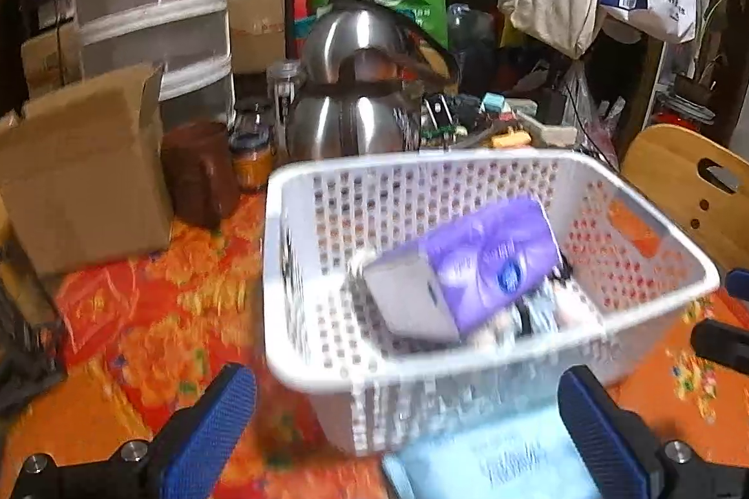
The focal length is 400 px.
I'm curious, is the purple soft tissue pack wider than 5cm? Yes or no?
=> yes
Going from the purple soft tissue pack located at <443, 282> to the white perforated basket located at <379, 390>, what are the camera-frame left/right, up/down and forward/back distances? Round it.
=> 4cm left, 4cm down and 7cm back
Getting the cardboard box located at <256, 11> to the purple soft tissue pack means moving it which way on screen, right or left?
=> right
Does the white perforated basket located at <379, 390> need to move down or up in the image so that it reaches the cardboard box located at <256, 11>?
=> up
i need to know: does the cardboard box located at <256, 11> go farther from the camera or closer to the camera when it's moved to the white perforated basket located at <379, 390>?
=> closer
